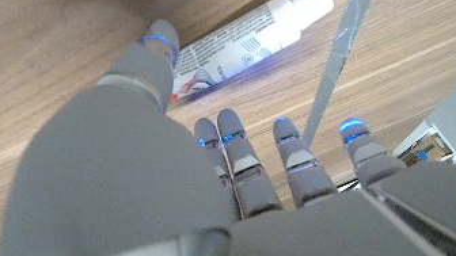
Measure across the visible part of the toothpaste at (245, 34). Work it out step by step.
Actual span ~ 2.4 cm
Endpoints: (237, 19), (260, 60)
Span in the image = sqrt((260 - 237)**2 + (60 - 19)**2) = 47 px
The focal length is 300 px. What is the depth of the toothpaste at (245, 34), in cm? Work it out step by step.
Distance from the camera = focal length * actual span / span in the image = 300 * 2.4 / 47 = 15.3 cm
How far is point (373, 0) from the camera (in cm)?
19.7
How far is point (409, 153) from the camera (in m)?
1.572
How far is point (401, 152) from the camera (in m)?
1.614
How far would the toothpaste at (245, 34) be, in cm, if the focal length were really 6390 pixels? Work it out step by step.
Distance from the camera = focal length * actual span / span in the image = 6390 * 2.4 / 47 = 326.3 cm
